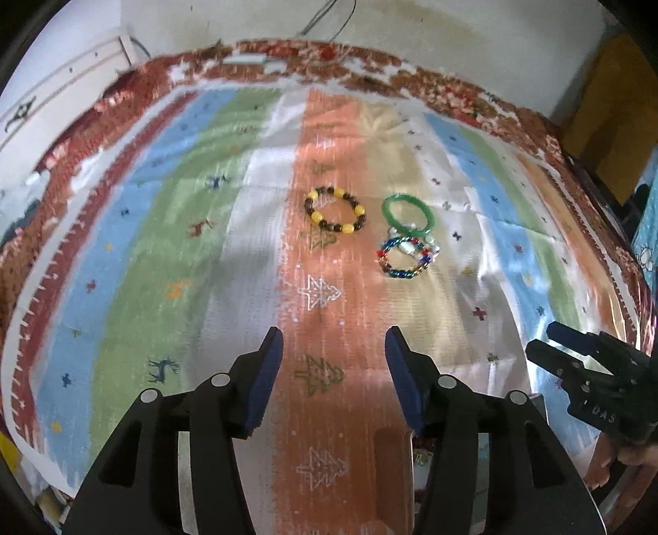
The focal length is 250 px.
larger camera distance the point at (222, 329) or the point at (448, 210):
The point at (448, 210)
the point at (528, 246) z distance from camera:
357 millimeters
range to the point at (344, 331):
231 millimeters
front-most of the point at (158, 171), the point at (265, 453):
The point at (265, 453)
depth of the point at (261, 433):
165 millimeters
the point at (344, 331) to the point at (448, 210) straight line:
251 millimeters
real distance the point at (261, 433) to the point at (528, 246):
484 millimeters
